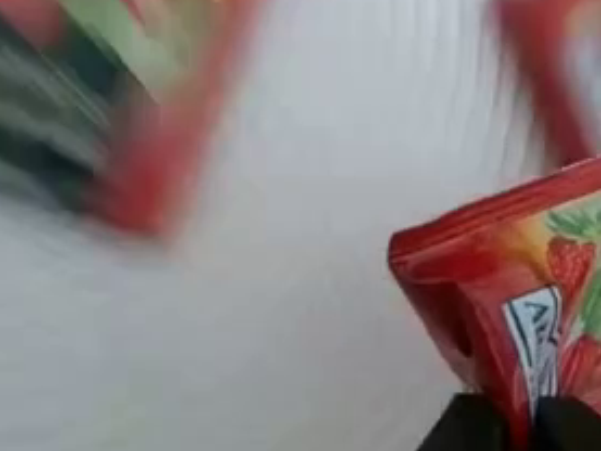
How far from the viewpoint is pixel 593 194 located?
0.105 meters

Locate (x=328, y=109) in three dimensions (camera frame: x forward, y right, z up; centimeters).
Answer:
(13.7, 0.6, 2.2)

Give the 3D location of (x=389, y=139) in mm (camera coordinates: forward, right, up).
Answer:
(140, 18, 17)

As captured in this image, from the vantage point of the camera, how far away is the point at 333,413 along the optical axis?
128 millimetres

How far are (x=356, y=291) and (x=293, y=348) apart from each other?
16mm

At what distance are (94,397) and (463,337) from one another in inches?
2.37

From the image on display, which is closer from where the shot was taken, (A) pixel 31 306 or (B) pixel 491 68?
(A) pixel 31 306

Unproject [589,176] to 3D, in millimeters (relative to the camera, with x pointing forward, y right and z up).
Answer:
(106, 46, 8)

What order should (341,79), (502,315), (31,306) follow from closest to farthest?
(502,315) → (31,306) → (341,79)

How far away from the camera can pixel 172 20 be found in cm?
13.1

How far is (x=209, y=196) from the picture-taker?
128 millimetres

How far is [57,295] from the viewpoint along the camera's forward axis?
0.119 m

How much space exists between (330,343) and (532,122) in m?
0.066

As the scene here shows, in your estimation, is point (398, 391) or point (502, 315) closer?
point (502, 315)

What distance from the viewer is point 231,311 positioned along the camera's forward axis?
12.6cm

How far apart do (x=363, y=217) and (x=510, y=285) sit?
42mm

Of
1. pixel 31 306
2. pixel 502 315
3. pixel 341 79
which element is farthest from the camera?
pixel 341 79

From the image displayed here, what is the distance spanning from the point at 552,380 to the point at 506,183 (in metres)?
0.059

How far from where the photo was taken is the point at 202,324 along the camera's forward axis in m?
0.125

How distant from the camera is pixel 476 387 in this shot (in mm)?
99

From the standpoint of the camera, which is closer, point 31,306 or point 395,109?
point 31,306

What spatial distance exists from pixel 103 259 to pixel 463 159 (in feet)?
0.233

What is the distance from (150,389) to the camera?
12.1 cm
